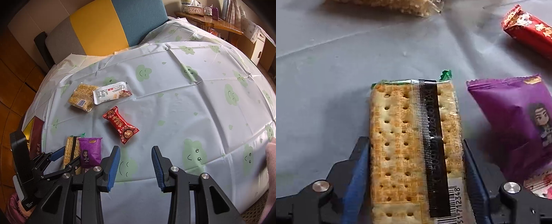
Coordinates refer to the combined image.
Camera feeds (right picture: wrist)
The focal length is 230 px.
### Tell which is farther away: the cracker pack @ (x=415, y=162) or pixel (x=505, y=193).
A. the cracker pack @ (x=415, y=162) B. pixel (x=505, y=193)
A.

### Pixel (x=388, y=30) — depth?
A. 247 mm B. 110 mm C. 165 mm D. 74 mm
C.

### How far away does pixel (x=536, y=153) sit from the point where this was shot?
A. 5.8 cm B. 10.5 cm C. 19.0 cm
B.

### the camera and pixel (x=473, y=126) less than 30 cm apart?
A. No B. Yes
B.

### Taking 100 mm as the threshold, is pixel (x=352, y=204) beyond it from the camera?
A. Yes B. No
B.

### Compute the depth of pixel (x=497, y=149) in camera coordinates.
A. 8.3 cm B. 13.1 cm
B.

